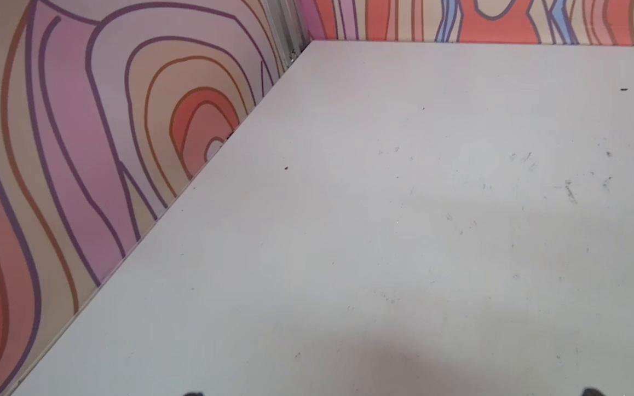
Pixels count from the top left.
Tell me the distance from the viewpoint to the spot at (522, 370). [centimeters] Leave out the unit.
17.0
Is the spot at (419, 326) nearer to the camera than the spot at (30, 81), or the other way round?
spot at (419, 326)
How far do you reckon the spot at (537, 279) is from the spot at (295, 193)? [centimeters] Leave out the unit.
18.9
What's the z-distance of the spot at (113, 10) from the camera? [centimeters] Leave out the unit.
34.7
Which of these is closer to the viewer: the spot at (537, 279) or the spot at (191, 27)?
spot at (537, 279)
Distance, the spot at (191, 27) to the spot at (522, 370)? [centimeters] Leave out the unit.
41.7
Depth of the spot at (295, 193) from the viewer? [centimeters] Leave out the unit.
30.7
